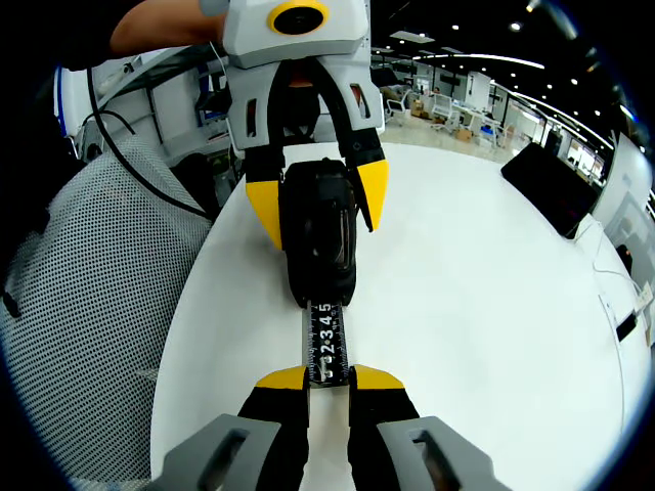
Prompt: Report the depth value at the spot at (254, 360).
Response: 131 mm.

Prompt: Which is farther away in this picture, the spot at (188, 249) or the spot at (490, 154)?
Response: The spot at (490, 154).

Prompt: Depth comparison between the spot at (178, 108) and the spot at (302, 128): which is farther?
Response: The spot at (178, 108).

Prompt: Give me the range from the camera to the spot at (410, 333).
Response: 142 mm.

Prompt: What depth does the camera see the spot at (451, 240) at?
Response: 205 mm.

